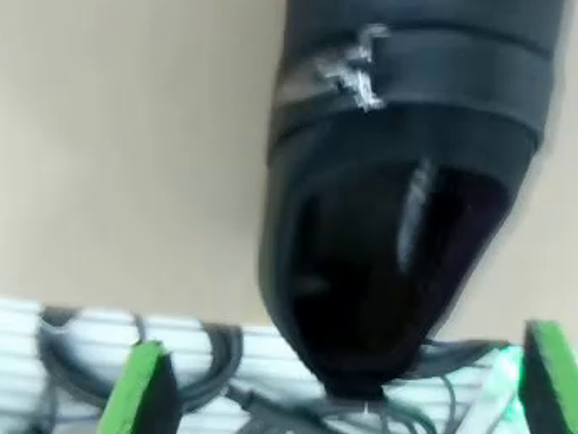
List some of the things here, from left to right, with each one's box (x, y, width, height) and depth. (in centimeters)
1. coiled black cable: [37, 308, 207, 104], 48.0 cm
2. coiled black cable: [403, 341, 104, 39], 55.9 cm

